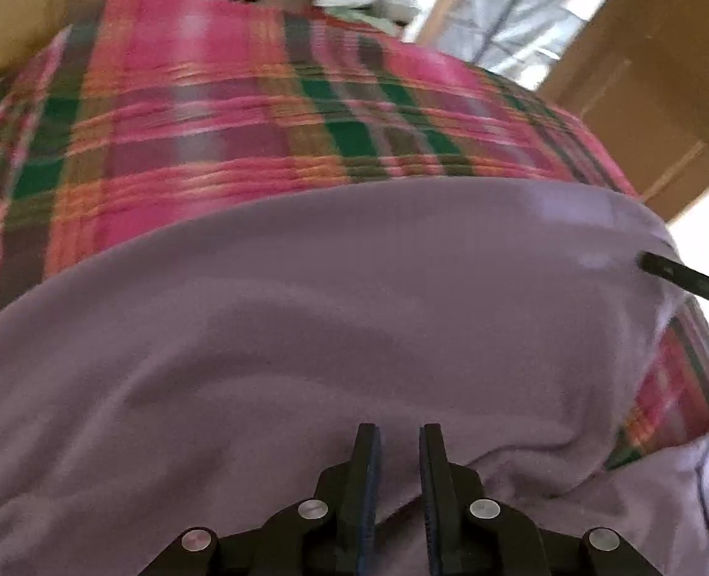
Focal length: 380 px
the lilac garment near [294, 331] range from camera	15.8 cm
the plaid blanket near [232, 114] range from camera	23.8 cm
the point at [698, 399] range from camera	23.2 cm
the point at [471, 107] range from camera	35.3 cm
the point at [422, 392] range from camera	15.8 cm
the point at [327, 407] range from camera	14.4 cm
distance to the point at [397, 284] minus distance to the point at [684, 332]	-9.2 cm
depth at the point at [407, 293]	18.6 cm
